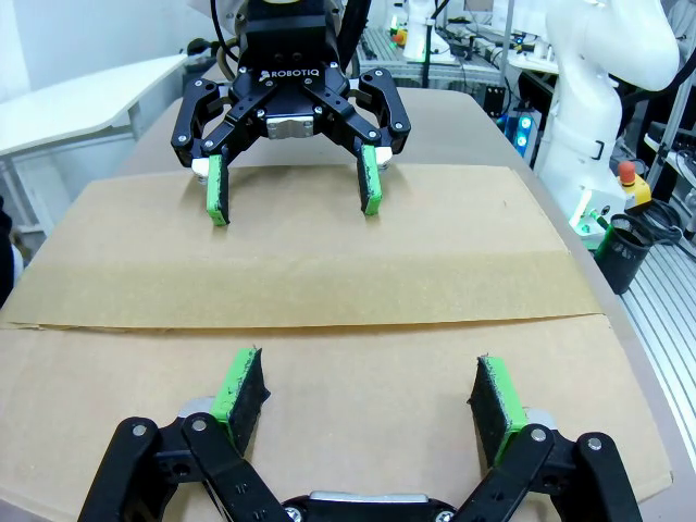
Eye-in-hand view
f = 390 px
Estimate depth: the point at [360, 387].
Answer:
Somewhere near 6.0 inches.
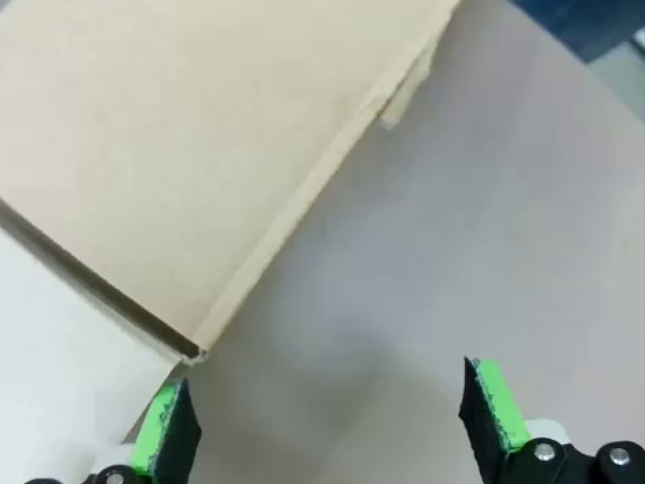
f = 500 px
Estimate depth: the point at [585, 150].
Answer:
Somewhere near 11.5 inches.
